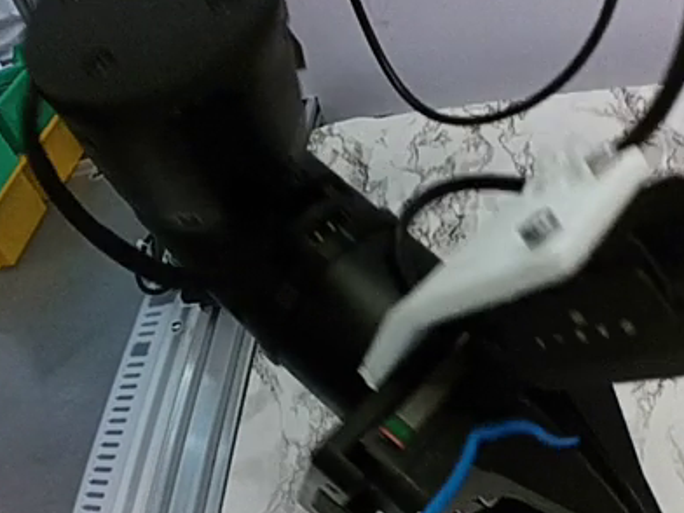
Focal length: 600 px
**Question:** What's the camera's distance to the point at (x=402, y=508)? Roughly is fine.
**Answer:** about 13 centimeters

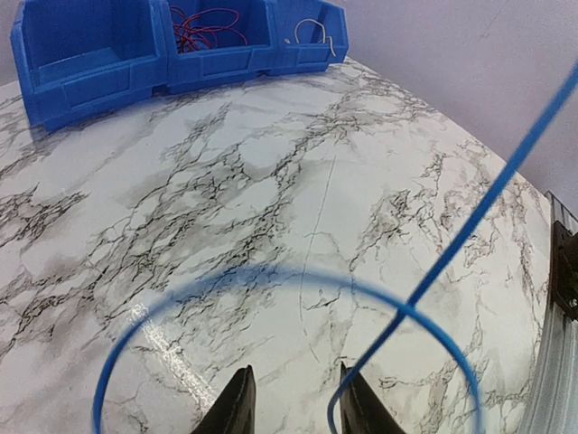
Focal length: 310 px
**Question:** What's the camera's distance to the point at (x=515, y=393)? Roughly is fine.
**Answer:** about 18 centimeters

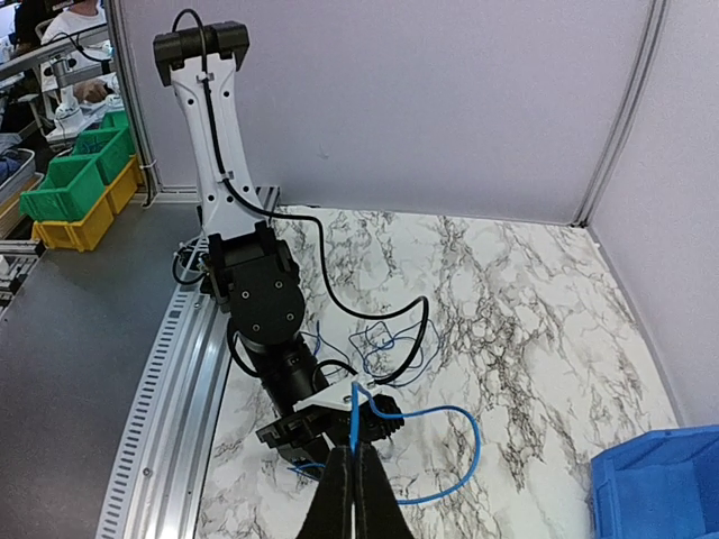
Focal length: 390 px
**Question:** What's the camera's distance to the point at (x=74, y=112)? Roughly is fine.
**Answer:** about 103 centimeters

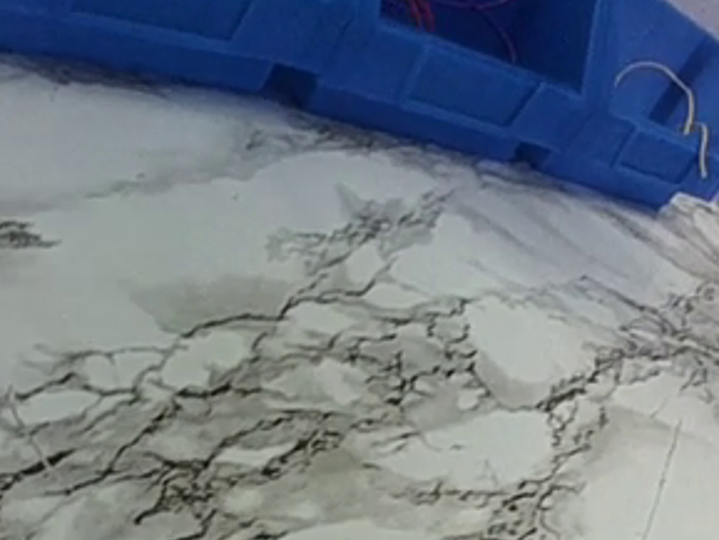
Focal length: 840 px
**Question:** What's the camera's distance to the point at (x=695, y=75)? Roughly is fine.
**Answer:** about 52 centimeters

